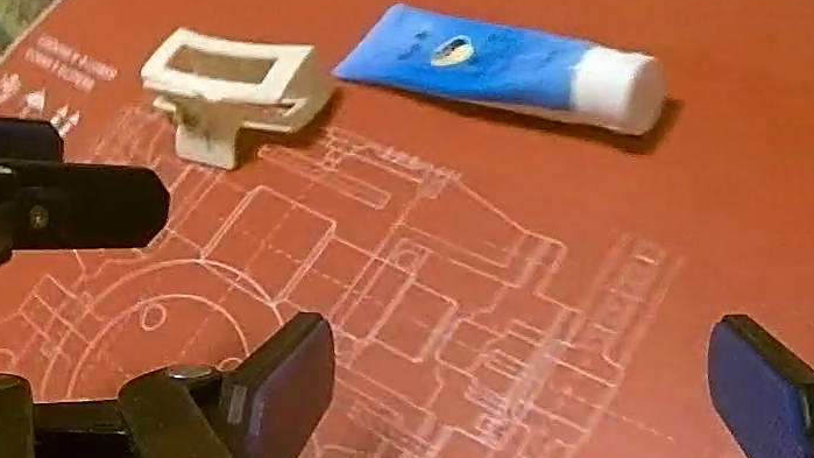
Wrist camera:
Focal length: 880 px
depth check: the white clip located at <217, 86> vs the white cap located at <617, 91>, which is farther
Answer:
the white clip
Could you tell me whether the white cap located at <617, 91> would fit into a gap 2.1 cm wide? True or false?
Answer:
false
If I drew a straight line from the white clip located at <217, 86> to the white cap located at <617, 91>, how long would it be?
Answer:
approximately 16.2 cm
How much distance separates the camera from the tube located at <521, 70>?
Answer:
approximately 31.3 cm
